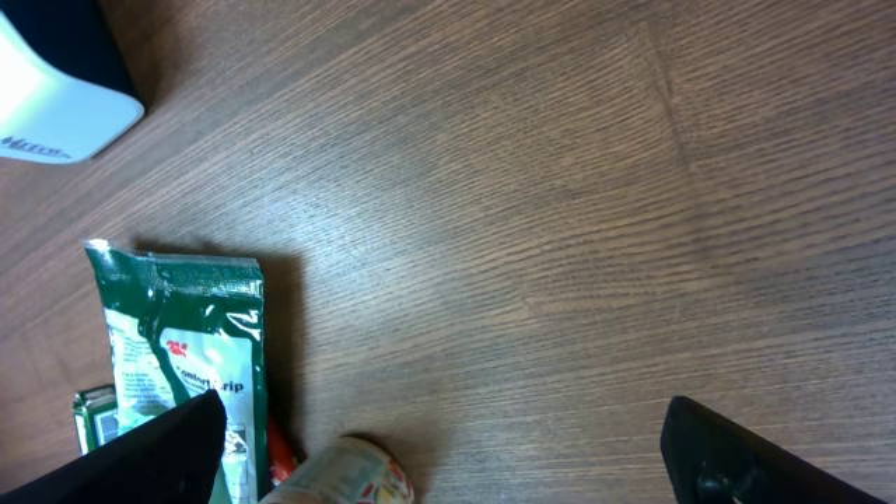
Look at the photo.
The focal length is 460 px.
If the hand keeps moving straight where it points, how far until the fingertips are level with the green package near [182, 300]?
14.1 centimeters along the approach axis.
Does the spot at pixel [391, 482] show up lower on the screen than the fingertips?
Yes.
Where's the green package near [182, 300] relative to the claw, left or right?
Left for the green package near [182, 300].
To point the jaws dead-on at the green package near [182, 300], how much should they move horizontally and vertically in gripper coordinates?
The gripper should go 14.4 centimeters to the left and 5.6 centimeters down.
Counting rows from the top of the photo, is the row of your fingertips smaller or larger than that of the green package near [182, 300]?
The row number is larger for the fingertips.
